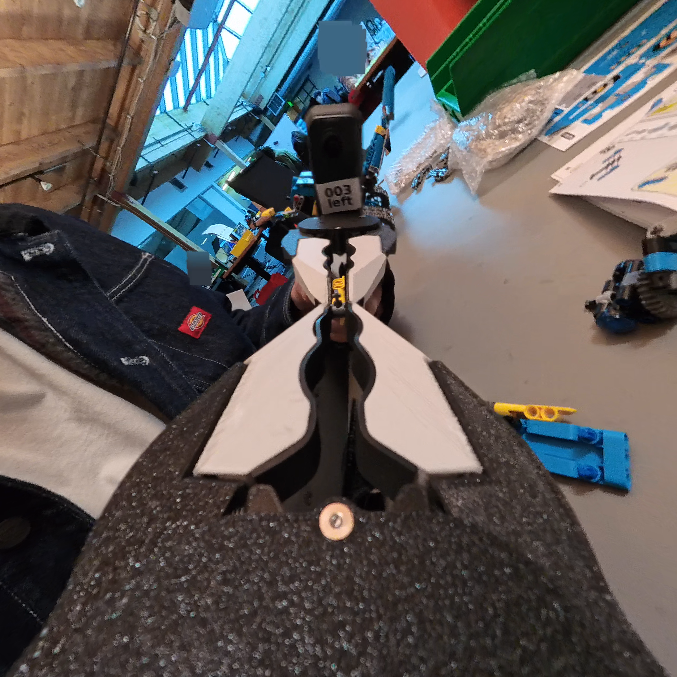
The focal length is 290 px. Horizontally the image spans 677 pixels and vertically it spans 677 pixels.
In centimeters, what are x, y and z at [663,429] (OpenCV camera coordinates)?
(14.3, 4.0, 12.7)

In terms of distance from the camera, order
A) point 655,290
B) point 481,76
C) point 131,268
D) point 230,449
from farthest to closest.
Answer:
1. point 481,76
2. point 131,268
3. point 655,290
4. point 230,449

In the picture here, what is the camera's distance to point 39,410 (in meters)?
0.217

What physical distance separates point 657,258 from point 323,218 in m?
0.225

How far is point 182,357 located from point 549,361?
31.2cm

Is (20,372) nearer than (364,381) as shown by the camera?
No

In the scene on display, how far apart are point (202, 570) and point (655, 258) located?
0.199 metres

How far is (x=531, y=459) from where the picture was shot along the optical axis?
0.066m

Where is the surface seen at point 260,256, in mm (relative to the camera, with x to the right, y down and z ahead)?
(-1153, -1214, 4312)

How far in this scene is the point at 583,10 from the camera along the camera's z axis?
314 mm

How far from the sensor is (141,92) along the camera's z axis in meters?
3.950

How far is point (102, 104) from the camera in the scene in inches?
160.07

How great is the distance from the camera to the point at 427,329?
0.914 ft

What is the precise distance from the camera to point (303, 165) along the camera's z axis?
383.1cm

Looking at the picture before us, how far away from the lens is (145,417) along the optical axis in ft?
0.819

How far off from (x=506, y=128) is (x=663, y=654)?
15.36 inches

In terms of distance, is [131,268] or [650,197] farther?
[131,268]

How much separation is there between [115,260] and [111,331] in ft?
0.332

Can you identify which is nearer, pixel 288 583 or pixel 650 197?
pixel 288 583

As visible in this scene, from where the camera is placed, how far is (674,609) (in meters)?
0.102

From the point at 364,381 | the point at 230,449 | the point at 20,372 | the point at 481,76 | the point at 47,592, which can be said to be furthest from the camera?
the point at 481,76

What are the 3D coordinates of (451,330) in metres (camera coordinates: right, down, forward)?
(0.100, -0.007, 0.254)

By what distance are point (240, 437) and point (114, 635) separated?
0.117ft
